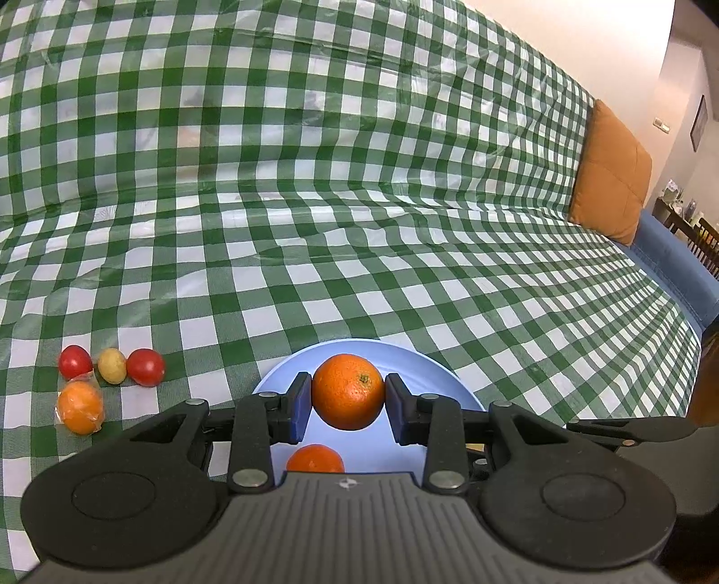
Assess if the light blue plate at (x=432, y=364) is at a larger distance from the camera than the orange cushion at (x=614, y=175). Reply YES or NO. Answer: NO
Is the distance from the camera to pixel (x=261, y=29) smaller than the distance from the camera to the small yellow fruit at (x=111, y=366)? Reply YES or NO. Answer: NO
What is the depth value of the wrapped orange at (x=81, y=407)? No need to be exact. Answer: 17 centimeters
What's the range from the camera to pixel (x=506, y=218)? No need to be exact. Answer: 65 centimeters
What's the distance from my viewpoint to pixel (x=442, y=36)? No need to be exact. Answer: 46 centimeters
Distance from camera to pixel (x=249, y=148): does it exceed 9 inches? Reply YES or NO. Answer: YES
